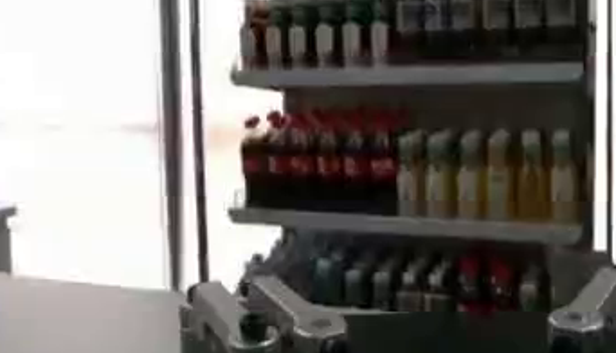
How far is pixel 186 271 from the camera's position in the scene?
2501mm

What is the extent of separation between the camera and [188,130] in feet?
8.019

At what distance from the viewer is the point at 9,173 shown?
291.6cm

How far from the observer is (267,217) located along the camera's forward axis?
5.132 ft

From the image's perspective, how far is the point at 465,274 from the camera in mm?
1382

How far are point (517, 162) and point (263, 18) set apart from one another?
0.751 m

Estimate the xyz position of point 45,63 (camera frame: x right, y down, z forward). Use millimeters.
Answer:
(-1094, -485, 2736)

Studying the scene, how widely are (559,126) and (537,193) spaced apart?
0.374 m

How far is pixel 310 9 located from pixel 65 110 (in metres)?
1.565

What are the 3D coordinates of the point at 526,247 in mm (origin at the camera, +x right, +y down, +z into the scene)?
(548, 180, 1444)

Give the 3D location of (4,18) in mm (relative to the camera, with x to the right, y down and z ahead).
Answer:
(-1294, -689, 2802)

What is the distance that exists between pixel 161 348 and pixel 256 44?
3.599ft

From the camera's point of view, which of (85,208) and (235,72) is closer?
(235,72)

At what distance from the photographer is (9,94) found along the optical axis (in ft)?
9.356

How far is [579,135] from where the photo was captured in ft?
4.135

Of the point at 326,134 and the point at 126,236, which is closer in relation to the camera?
the point at 326,134

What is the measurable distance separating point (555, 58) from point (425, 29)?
31.5cm

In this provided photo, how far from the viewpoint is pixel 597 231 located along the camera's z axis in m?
1.128

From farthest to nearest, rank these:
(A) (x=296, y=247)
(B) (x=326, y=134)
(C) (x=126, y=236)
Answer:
(C) (x=126, y=236)
(A) (x=296, y=247)
(B) (x=326, y=134)

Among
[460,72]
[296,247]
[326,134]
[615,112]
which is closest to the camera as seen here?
[615,112]

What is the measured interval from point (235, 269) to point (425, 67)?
1310 mm

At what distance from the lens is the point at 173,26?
2.405 metres
